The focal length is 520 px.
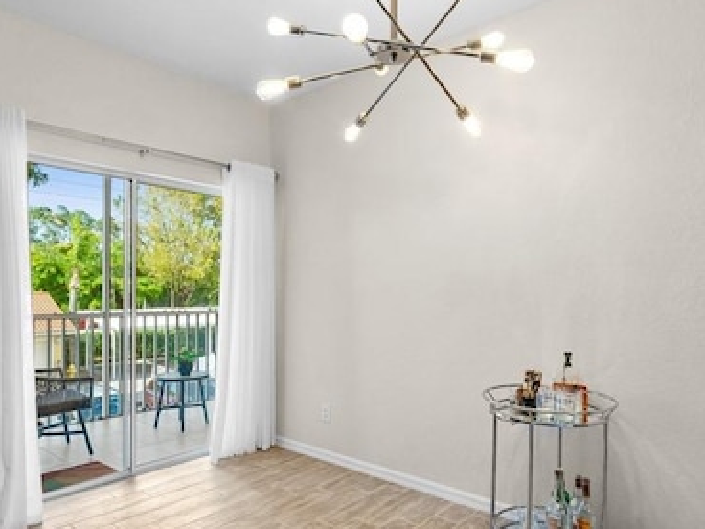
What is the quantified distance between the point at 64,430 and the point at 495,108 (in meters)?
3.36

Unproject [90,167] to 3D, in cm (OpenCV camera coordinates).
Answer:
(-158, -57, 321)

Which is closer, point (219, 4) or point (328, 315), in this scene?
point (219, 4)

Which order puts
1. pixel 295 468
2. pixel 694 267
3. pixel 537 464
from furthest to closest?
pixel 295 468 > pixel 537 464 > pixel 694 267

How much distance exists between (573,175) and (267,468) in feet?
8.68

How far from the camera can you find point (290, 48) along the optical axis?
3.31m

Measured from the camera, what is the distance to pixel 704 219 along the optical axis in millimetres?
2244

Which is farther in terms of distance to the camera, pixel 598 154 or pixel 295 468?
pixel 295 468

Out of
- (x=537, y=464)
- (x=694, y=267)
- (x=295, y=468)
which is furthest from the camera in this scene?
(x=295, y=468)

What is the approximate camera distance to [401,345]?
130 inches

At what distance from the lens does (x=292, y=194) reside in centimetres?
401

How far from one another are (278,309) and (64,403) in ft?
5.18

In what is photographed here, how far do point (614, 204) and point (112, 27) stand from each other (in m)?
2.87

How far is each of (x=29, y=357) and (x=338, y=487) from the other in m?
1.90

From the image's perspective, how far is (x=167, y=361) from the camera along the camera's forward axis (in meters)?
3.92

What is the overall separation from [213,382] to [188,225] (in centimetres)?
125

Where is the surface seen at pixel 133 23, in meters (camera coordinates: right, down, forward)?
(-1.23, -1.34, 3.02)

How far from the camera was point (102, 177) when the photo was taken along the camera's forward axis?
10.9ft

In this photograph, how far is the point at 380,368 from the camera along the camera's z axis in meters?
3.41

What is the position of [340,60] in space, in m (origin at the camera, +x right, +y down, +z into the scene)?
(-0.08, -1.32, 3.48)

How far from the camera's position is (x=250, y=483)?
3215mm

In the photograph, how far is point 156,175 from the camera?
352 centimetres
